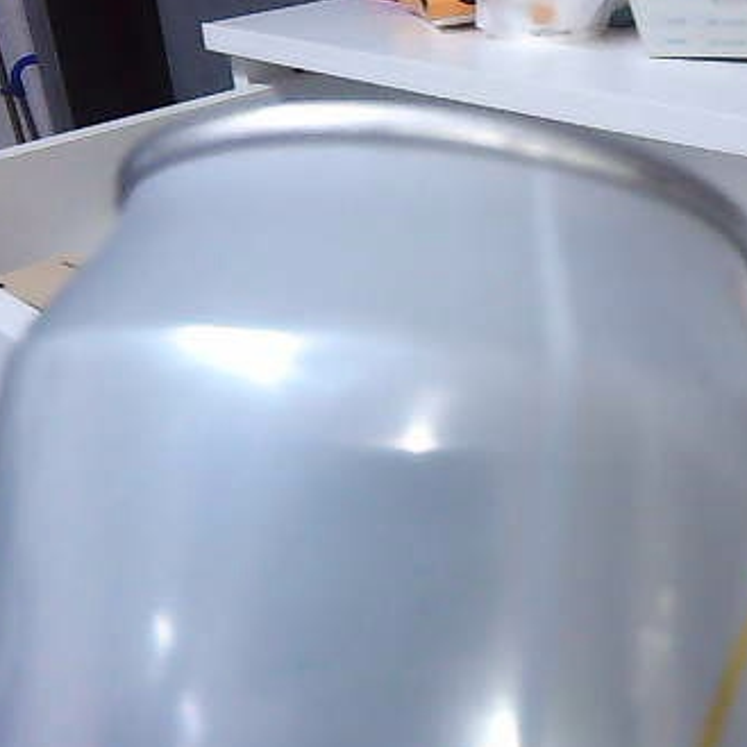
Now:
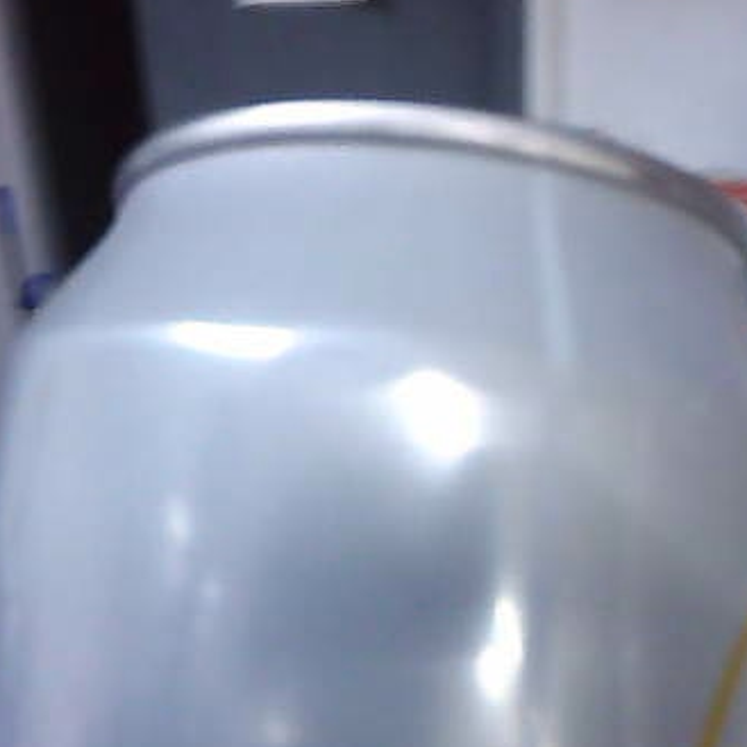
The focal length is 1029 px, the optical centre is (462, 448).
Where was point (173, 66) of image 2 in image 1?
out of view
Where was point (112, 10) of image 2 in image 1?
out of view
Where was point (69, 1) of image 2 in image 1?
out of view
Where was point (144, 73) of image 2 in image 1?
out of view
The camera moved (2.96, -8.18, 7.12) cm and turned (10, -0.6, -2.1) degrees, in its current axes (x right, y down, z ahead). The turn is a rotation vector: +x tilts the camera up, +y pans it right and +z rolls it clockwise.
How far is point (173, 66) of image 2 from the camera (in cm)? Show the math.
Same point in image 1: out of view, so can't triangulate
Depth by eye ≈ 146.6 cm
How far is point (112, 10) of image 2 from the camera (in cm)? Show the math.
Same point in image 1: out of view, so can't triangulate
Depth by eye ≈ 152.1 cm
